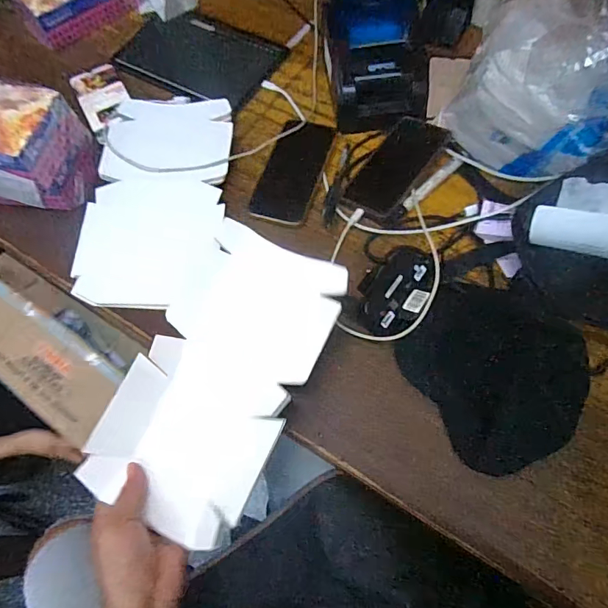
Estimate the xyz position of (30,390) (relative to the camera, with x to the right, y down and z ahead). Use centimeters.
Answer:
(-49.9, 16.2, 78.2)

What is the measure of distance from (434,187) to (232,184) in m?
0.269

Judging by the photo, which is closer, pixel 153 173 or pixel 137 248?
pixel 137 248

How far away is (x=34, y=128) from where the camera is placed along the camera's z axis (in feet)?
1.794

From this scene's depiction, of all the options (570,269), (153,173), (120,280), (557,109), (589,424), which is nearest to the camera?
(557,109)

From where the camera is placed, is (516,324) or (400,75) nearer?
(516,324)

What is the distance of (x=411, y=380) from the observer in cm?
48.7

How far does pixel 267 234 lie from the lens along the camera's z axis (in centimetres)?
58.4

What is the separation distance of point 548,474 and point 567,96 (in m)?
0.349

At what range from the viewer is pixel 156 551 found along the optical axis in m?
0.377

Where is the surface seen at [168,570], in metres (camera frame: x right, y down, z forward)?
(-0.124, 0.245, 0.376)

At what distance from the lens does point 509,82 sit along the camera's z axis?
17.54 inches

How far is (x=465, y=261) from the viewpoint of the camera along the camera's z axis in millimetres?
564

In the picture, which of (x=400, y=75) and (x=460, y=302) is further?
(x=400, y=75)

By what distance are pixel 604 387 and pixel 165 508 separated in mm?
475

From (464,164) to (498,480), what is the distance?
16.40 inches

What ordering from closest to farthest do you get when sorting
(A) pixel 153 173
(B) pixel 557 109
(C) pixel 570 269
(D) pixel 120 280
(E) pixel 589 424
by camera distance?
(B) pixel 557 109 < (E) pixel 589 424 < (C) pixel 570 269 < (D) pixel 120 280 < (A) pixel 153 173

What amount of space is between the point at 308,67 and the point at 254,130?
15.0 centimetres

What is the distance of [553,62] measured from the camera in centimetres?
39.4

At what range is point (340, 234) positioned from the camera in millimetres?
586

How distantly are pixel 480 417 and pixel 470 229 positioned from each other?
24.2 centimetres

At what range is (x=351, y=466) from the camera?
45.3cm

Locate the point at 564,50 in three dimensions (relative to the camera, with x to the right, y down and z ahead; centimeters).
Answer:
(21.0, -20.1, 38.6)
